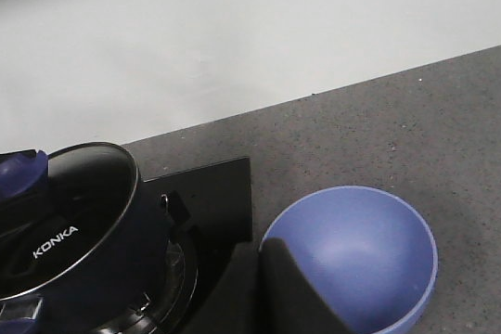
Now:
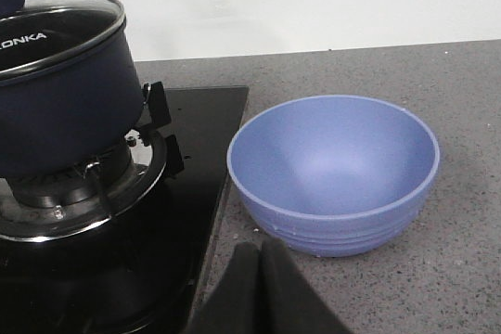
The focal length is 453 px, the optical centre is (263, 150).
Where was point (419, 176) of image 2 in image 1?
[423, 261]
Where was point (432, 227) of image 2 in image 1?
[442, 291]
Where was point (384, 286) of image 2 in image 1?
out of view
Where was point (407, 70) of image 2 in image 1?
[389, 108]
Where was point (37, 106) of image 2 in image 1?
[91, 281]
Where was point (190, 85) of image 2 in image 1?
[195, 162]
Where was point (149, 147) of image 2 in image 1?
[177, 244]
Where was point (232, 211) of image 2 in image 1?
hidden
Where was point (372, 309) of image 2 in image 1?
out of view
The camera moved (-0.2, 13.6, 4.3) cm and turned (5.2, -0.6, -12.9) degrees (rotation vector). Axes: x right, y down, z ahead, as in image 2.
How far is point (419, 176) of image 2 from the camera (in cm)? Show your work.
Match in image 1: (423, 261)
Lens distortion: small
With the camera's turn undone = (423, 261) rotated by (-5.2, 0.6, 12.9) degrees = (399, 341)
Shift in y = 341 - 176 = 165 px
Pixels from centre = 341 - 150 = 191 px
Depth = (focal length * move down - pixels from centre * move ahead) / shift = (453 * 13.6 - 191 * 4.3) / 165 = (6160.8 - 821.3) / 165 = 5339.5 / 165 = 32.4 cm
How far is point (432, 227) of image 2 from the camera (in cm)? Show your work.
Match in image 1: (442, 291)
Lens distortion: small
With the camera's turn undone = (442, 291) rotated by (-5.2, 0.6, 12.9) degrees = (412, 377)
Shift in y = 377 - 227 = 150 px
Pixels from centre = 377 - 150 = 227 px
Depth = (focal length * move down - pixels from centre * move ahead) / shift = (453 * 13.6 - 227 * 4.3) / 150 = (6160.8 - 976.1) / 150 = 5184.7 / 150 = 34.6 cm
